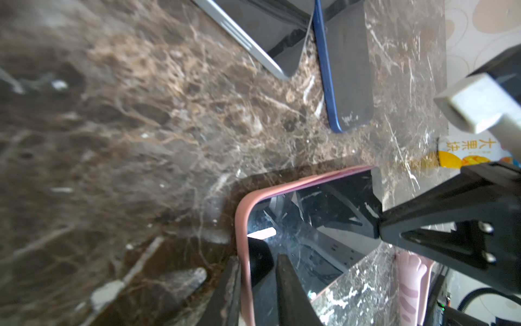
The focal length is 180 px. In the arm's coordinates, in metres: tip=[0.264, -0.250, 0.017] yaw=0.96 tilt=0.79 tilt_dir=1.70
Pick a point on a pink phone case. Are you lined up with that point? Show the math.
Pink phone case: pixel (259, 195)
Going straight down, the gripper lands at: (256, 268)
Error right in the picture ≈ 0.001 m
Error up in the picture ≈ 0.036 m
Picture right, in the arm's axes = (cos(yaw), sin(yaw)) = (cos(0.96), sin(0.96)) = (0.574, 0.819)
Picture up, in the arm's axes = (-sin(yaw), cos(yaw)) = (-0.819, 0.574)
Move = error right × picture right + error up × picture up = 0.001 × (0.574, 0.819) + 0.036 × (-0.819, 0.574) = (-0.029, 0.021) m
Target = tip + move = (0.264, -0.250) + (-0.029, 0.021) = (0.235, -0.229) m
Distance to move = √((-0.029)² + 0.021²) = 0.036 m
Lined up (within 0.02 m)? 0.036 ≥ 0.02, so no
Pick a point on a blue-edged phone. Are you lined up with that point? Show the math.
Blue-edged phone: pixel (339, 17)
Going straight down, the gripper lands at: (256, 268)
Error right in the picture ≈ 0.081 m
Error up in the picture ≈ 0.162 m
Picture right, in the arm's axes = (cos(yaw), sin(yaw)) = (cos(0.96), sin(0.96)) = (0.574, 0.819)
Picture up, in the arm's axes = (-sin(yaw), cos(yaw)) = (-0.819, 0.574)
Move = error right × picture right + error up × picture up = 0.081 × (0.574, 0.819) + 0.162 × (-0.819, 0.574) = (-0.086, 0.159) m
Target = tip + move = (0.264, -0.250) + (-0.086, 0.159) = (0.178, -0.091) m
Distance to move = √((-0.086)² + 0.159²) = 0.181 m
Lined up (within 0.02 m)? 0.181 ≥ 0.02, so no
